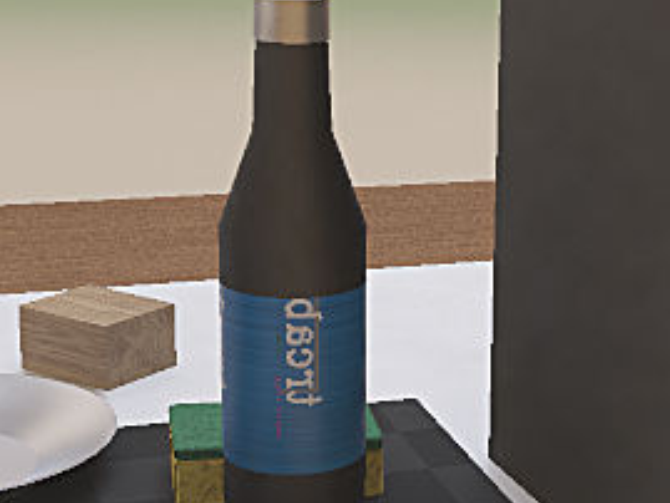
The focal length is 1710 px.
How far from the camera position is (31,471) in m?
0.81

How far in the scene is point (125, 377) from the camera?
3.079ft

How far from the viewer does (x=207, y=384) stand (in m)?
0.94

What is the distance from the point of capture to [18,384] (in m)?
0.88

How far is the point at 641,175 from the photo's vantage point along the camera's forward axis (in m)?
0.66

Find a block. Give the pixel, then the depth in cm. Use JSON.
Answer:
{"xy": [98, 337], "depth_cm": 92.5}

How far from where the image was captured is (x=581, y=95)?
702 mm

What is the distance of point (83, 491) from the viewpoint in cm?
79.5

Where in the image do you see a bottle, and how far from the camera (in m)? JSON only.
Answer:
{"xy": [292, 307], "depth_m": 0.687}

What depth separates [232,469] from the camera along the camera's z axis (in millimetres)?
719
